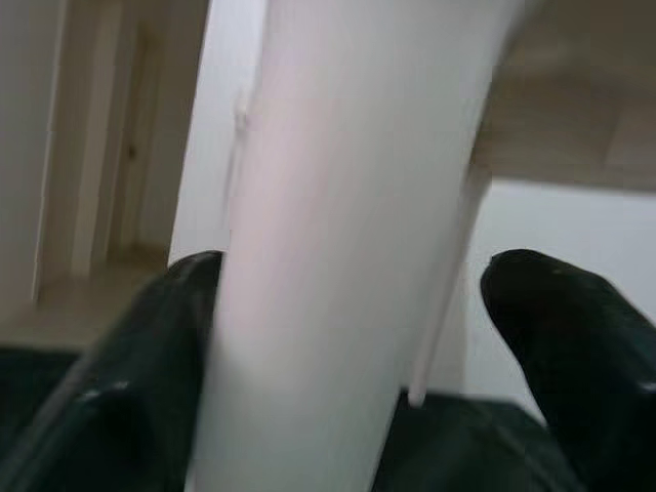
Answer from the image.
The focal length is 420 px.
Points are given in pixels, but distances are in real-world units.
[INFO] range the spot at 475,114 to the spot at 359,259: 3.0 centimeters.
[INFO] range the spot at 490,60 to the spot at 579,326: 4.4 centimeters.
[INFO] range the spot at 197,376 to the spot at 401,210: 4.5 centimeters.
[INFO] the spot at 197,376 observed depth: 7.2 centimeters.
[INFO] lens-to-spot at 230,305 distance: 6.8 centimeters.
[INFO] range to the spot at 359,259: 6.2 centimeters.
[INFO] the spot at 475,114 depth from viewpoint: 6.5 centimeters.
[INFO] the spot at 579,326 depth: 6.5 centimeters.
